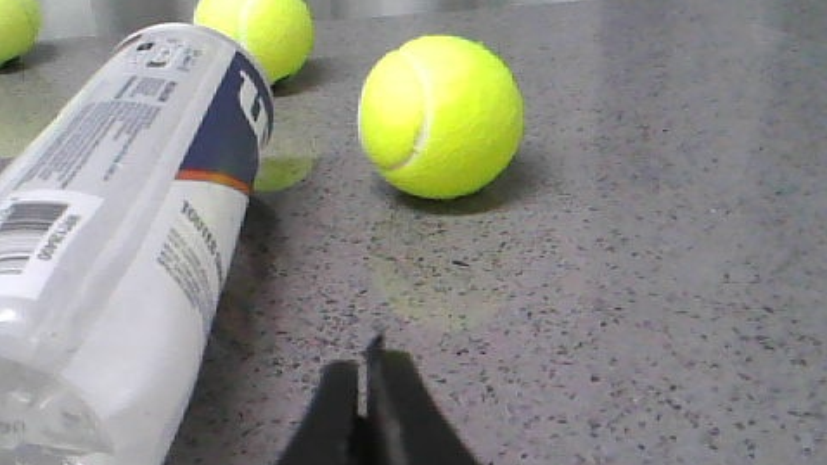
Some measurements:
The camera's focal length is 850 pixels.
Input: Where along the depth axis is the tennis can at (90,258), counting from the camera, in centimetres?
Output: 20 centimetres
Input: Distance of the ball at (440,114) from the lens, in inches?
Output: 13 inches
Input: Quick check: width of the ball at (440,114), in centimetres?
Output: 7 centimetres
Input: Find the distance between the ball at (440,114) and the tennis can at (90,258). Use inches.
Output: 6 inches
